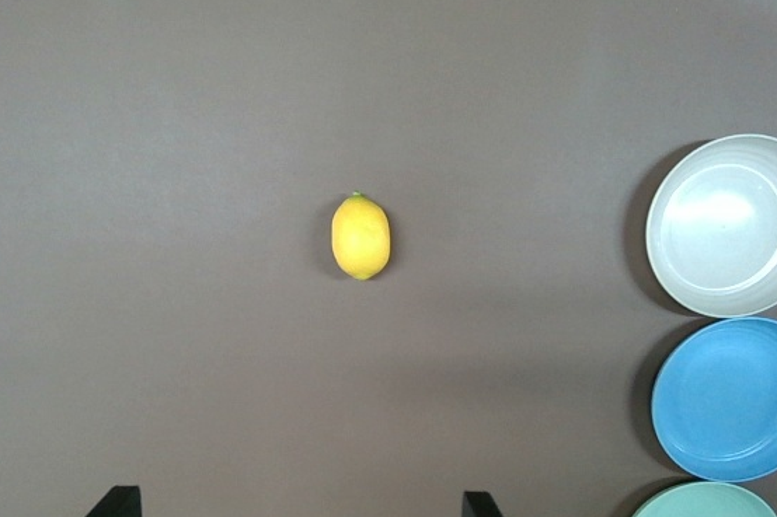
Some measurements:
Query: Determine whether the lemon near (362,240) is narrower than 10 cm. True or false?
Result: true
Query: Work out how far the blue plate near (717,390) is from the lemon near (362,240). Tell me briefly.
Result: Estimated: 46.0 cm.
Query: longest dimension the lemon near (362,240)
Tell me briefly.
Result: Roughly 9.1 cm at its longest.
Query: Depth to the blue plate near (717,390), please. Tell me briefly.
Result: 63.6 cm, roughly.
Query: From the camera, how far is the lemon near (362,240)? Tell me briefly.
Result: About 56.2 cm.
